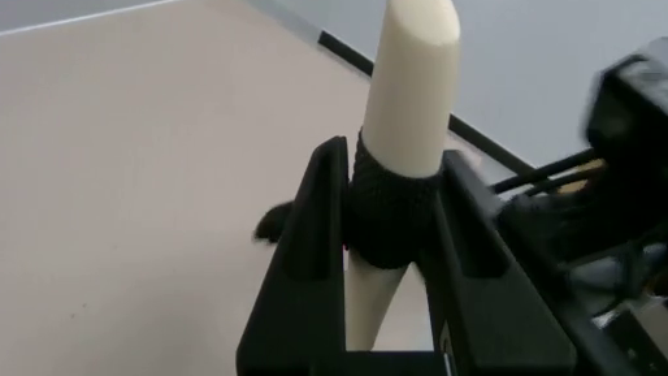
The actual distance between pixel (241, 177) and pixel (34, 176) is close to 209mm.
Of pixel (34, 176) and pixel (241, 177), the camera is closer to pixel (34, 176).
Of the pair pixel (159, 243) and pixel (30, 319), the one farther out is pixel (159, 243).
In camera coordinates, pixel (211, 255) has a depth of 439mm.
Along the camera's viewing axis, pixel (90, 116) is 513mm out.
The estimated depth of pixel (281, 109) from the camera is 688mm.
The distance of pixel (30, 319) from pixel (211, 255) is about 152mm.
